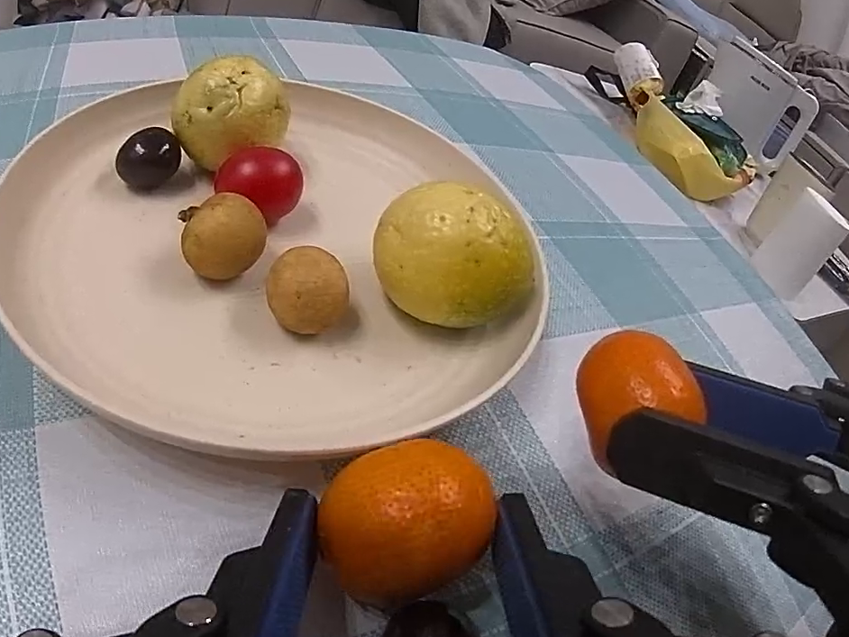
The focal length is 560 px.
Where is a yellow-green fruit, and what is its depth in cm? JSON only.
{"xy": [451, 250], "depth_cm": 19.0}
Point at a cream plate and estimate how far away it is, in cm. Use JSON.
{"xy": [186, 360], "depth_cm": 17.9}
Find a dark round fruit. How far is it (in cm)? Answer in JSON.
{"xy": [146, 160], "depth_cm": 21.1}
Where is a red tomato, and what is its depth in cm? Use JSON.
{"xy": [261, 173], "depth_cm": 21.1}
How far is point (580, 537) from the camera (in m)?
0.184
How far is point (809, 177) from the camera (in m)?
0.602
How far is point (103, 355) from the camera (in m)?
0.167
